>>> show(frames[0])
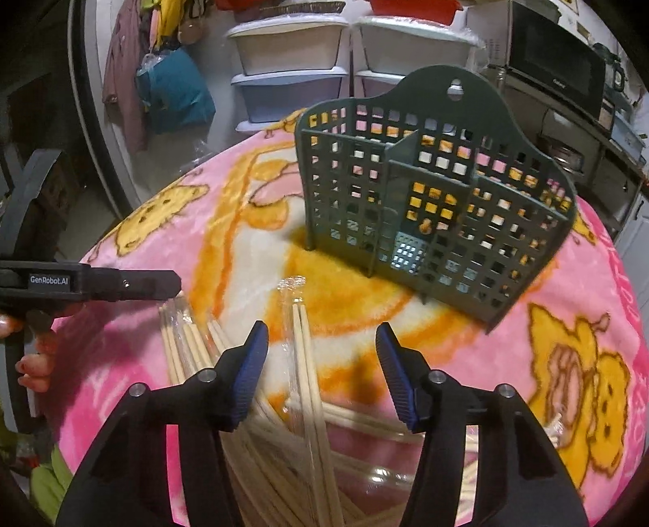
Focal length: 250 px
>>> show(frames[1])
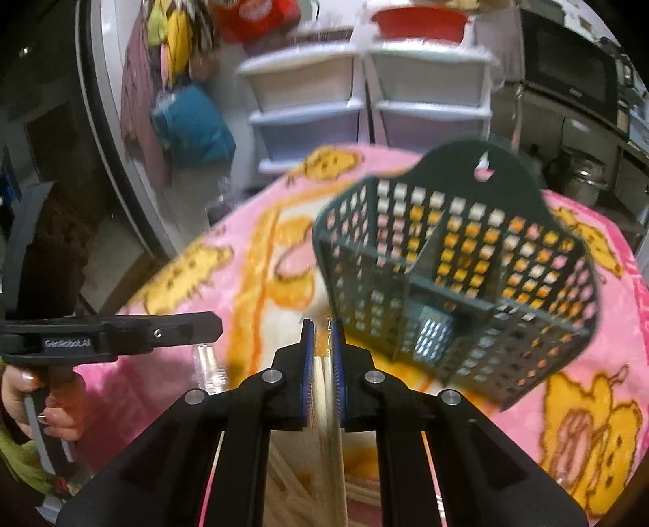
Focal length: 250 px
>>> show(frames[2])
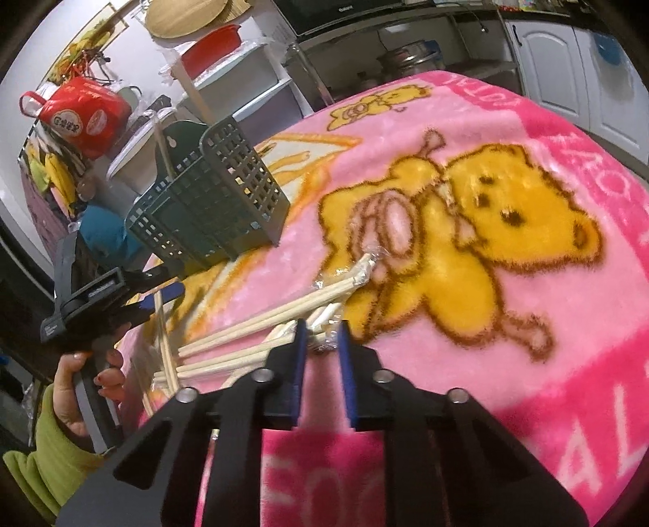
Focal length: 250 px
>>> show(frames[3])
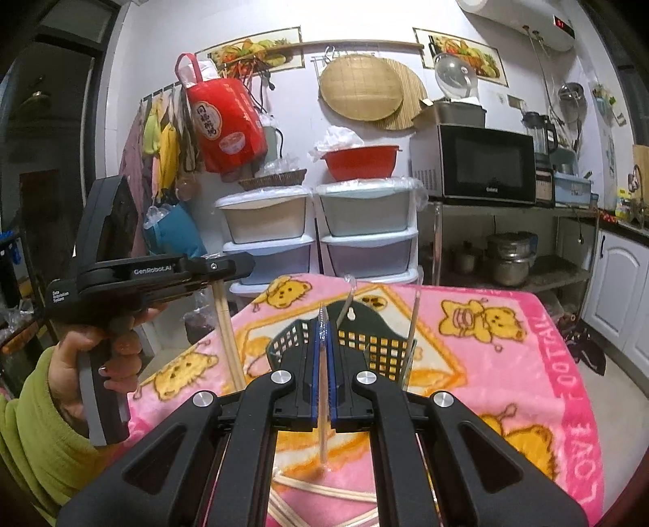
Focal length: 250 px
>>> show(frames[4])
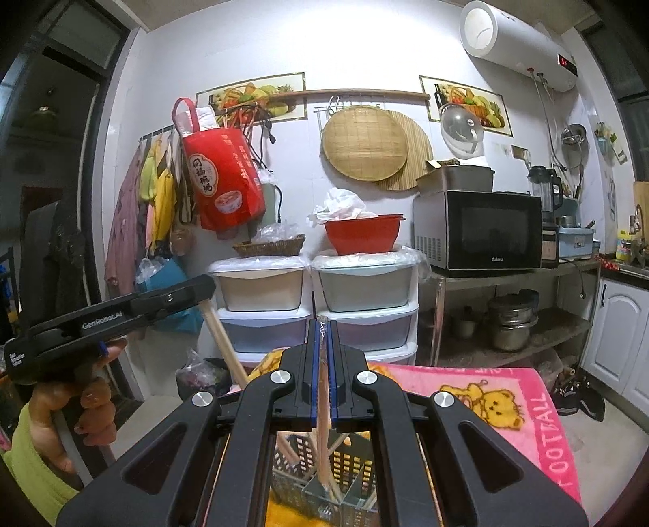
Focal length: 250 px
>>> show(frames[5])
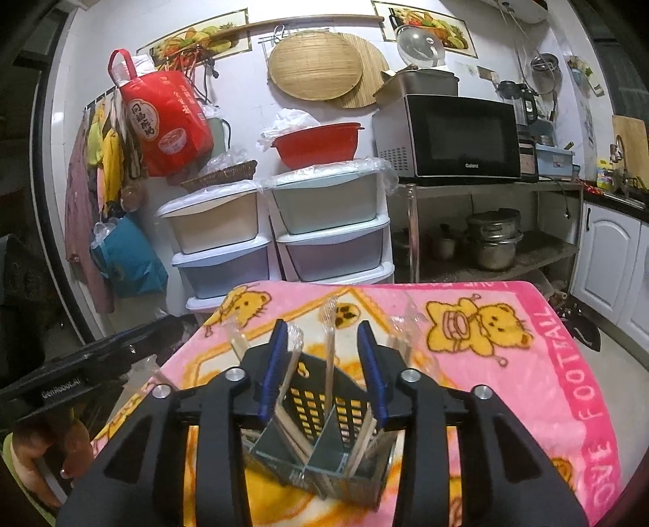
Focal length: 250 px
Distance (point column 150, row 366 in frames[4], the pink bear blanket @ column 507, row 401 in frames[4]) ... 170.8 centimeters.
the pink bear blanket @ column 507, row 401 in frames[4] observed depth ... 39.3 centimeters.
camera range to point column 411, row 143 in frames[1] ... 61.0 centimeters.
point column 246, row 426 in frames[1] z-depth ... 5.6 centimeters.
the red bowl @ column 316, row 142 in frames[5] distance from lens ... 64.1 centimeters.
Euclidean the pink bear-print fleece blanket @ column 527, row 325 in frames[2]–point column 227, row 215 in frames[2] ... 23.8 centimeters.
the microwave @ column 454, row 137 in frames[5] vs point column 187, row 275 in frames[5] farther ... Point column 187, row 275 in frames[5].
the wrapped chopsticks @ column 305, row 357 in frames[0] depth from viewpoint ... 15.3 centimeters.
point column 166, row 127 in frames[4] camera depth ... 101.4 centimeters.
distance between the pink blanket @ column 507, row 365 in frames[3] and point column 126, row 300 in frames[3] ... 53.2 centimeters.
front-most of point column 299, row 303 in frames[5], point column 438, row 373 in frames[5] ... Point column 438, row 373 in frames[5].
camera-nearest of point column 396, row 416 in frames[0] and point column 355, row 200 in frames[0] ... Point column 396, row 416 in frames[0].
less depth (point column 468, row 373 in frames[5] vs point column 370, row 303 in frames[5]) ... Point column 468, row 373 in frames[5].
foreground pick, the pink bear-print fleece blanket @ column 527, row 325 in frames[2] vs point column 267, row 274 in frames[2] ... The pink bear-print fleece blanket @ column 527, row 325 in frames[2].
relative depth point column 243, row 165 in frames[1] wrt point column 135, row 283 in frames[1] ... -24.4 centimeters.
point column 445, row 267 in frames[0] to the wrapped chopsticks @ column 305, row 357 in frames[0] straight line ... 11.0 centimeters.
